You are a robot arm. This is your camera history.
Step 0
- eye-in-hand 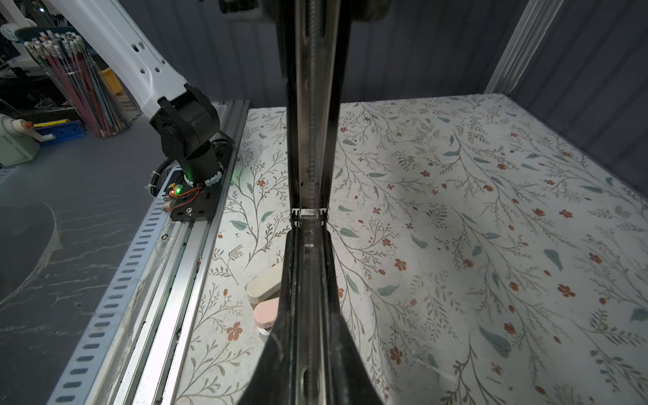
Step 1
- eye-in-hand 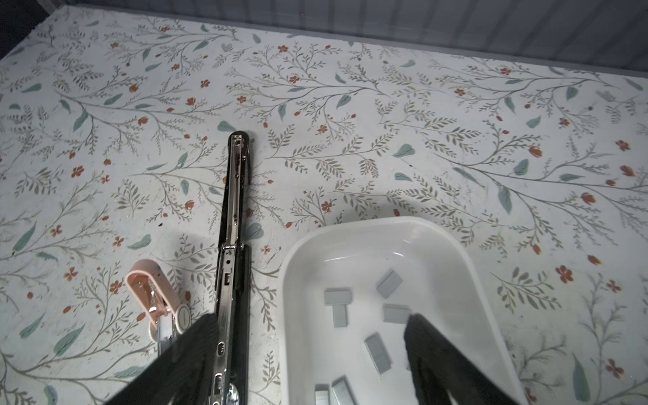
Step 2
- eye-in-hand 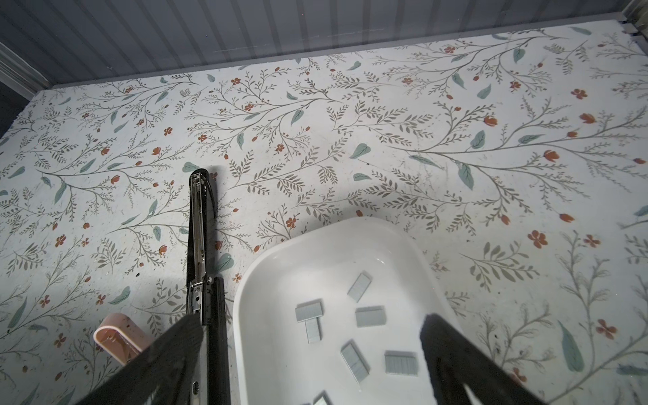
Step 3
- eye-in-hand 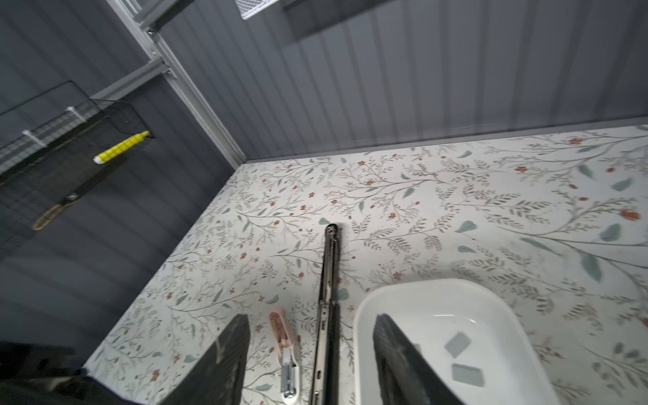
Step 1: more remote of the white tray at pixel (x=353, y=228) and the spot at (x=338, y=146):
spot at (x=338, y=146)
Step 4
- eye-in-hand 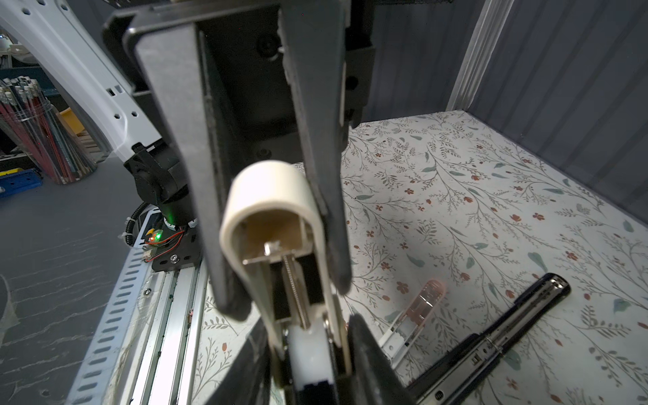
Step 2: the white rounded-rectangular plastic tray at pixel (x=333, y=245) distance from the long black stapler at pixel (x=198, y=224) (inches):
6.5
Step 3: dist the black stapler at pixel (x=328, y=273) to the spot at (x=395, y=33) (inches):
17.1
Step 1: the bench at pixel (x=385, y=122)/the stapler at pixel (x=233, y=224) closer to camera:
stapler
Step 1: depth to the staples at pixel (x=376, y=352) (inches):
8.5
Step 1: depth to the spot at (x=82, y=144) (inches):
13.1
